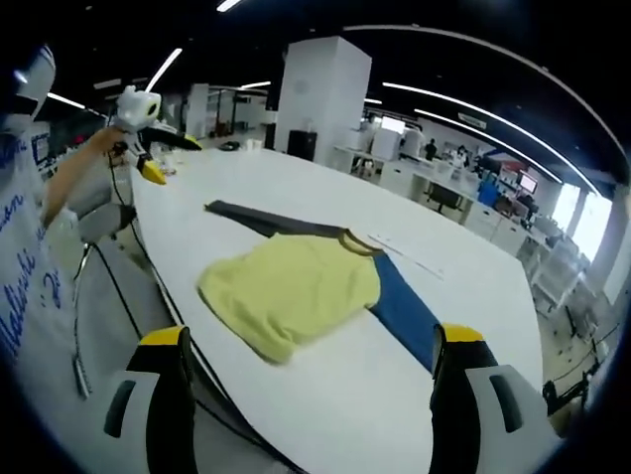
i need the depth for pixel (271, 212) Somewhere near 0.689m.
distance camera the yellow shirt located at (291, 288) Estimated at 0.408m.
Would you say pixel (436, 366) is behind pixel (321, 102), depth-wise, from the camera's view? Reply YES or NO. NO
Is pixel (470, 288) further back in the scene than pixel (256, 329)? Reply YES or NO. YES
distance the yellow shirt located at (291, 288) and pixel (256, 329) 0.122m
